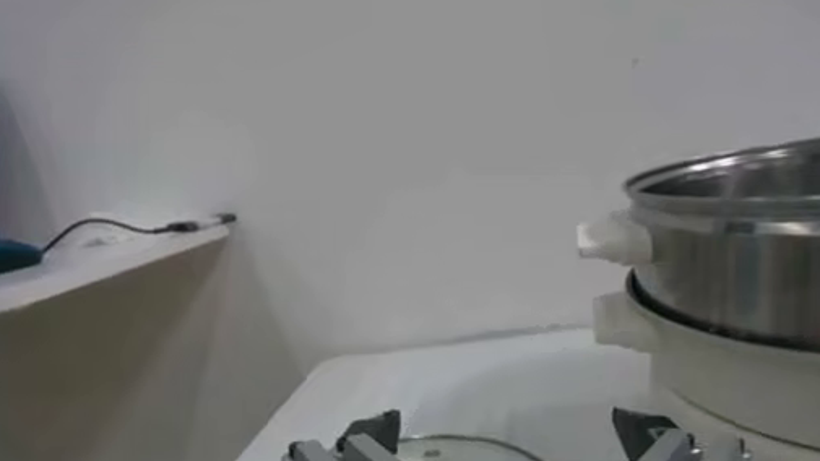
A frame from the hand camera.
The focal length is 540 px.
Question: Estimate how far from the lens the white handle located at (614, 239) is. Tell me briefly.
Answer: In this image, the depth of the white handle located at (614, 239) is roughly 32.5 cm.

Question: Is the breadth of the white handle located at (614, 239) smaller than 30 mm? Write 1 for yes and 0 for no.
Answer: 0

